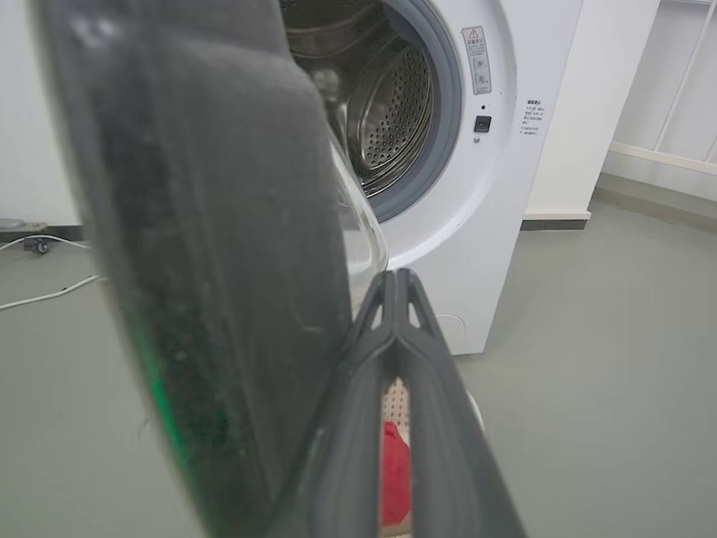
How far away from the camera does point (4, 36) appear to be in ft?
2.80

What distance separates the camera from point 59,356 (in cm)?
78.0

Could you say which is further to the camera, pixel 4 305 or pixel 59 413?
pixel 4 305

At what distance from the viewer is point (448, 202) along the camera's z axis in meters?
0.56

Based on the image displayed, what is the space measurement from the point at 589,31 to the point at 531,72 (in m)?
0.80

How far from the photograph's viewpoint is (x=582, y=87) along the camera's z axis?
1.04 m

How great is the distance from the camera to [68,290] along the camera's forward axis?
3.140 feet

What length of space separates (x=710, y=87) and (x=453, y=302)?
165.6 centimetres

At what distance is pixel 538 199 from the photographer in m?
1.22

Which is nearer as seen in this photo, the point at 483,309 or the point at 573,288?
the point at 483,309

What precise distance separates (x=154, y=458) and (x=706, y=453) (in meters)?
0.93

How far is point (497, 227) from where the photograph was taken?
1.888 ft

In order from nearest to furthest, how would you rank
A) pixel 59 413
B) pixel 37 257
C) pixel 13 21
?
pixel 59 413 < pixel 13 21 < pixel 37 257

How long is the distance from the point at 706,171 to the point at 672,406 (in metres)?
1.41

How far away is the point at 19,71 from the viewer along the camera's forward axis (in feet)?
2.95

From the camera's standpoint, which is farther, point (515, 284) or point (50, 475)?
point (515, 284)

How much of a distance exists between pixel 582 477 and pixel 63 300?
1146mm

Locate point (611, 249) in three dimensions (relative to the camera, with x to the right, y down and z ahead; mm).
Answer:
(878, -68, 1184)

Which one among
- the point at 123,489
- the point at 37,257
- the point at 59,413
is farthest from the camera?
the point at 37,257

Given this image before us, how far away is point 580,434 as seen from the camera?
62.0 centimetres

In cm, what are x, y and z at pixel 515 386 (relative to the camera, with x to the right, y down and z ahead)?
(31.3, 23.6, 71.1)

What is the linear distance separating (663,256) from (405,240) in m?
1.14

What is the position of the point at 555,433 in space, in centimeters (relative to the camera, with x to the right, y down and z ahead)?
(34.9, 29.5, 62.4)
